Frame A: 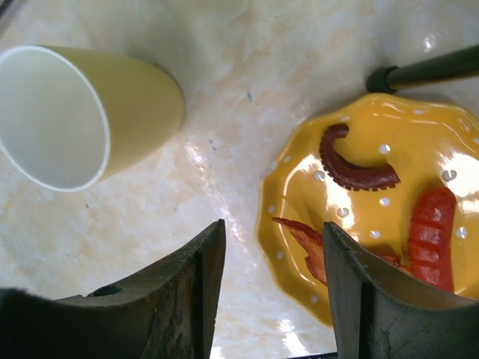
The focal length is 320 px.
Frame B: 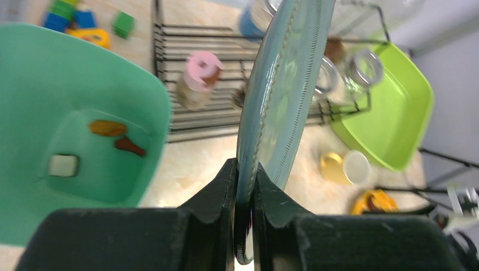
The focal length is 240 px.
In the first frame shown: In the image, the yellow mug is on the left.
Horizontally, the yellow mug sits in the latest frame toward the right.
